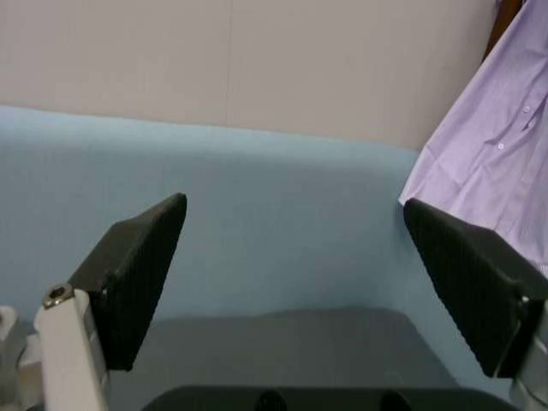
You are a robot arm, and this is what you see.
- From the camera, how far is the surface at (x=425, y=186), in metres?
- 0.796 metres
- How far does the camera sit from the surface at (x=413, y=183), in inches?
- 30.4 inches
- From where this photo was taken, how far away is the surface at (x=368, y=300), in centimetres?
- 86.6 centimetres
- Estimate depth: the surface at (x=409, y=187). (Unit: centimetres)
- 76.8 centimetres
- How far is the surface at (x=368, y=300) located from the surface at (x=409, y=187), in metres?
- 0.287 metres
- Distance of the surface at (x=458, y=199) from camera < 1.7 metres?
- yes
